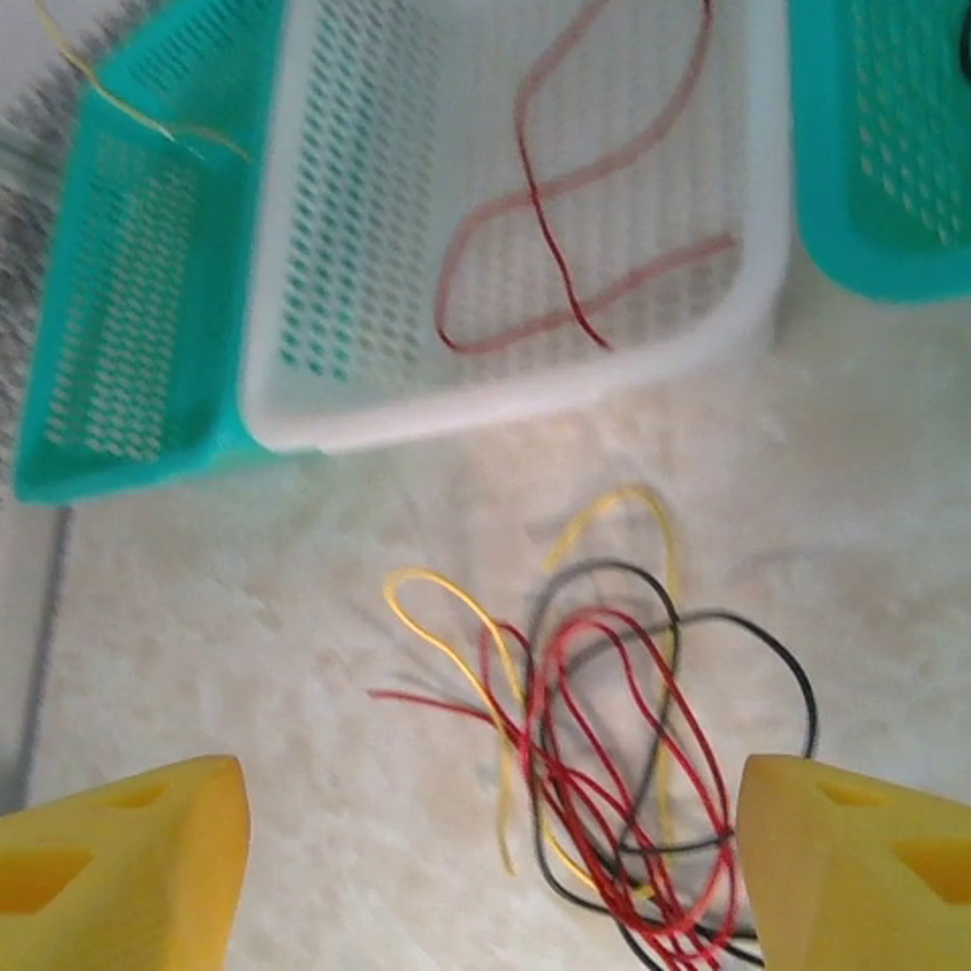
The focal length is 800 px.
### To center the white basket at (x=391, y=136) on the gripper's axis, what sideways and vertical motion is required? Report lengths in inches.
Move 2.2 inches to the left and 2.3 inches up.

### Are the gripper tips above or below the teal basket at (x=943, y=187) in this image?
In the image, the gripper tips are below the teal basket at (x=943, y=187).

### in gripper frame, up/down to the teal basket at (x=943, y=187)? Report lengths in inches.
I'd say 1.9 inches up.

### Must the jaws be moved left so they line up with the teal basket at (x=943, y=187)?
Nope.

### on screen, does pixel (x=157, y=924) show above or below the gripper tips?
In the shot, pixel (x=157, y=924) is below the gripper tips.

